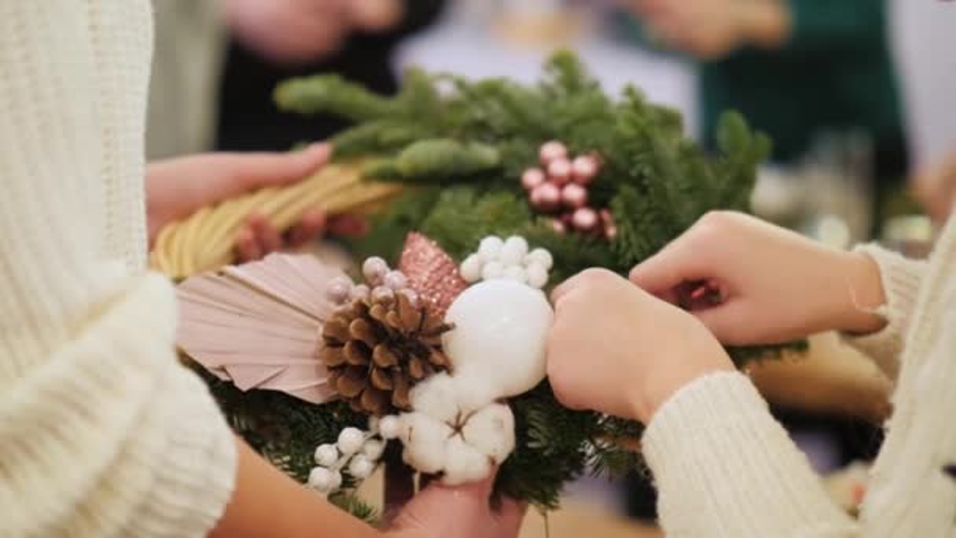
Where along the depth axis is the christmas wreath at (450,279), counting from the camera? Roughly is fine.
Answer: I'd say 86 cm.
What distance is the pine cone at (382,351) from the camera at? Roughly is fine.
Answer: Estimated at 80 cm.
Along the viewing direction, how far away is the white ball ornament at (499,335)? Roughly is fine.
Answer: Depth: 81 cm.
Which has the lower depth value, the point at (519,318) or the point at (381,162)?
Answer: The point at (519,318) is the nearer one.
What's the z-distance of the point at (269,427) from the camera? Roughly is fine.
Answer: 84 cm from the camera.
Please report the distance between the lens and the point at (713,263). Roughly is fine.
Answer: Maybe 87 cm.
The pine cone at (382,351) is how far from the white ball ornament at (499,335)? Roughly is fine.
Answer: I'd say 6 cm.
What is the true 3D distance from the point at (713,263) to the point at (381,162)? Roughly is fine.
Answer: Around 25 cm.
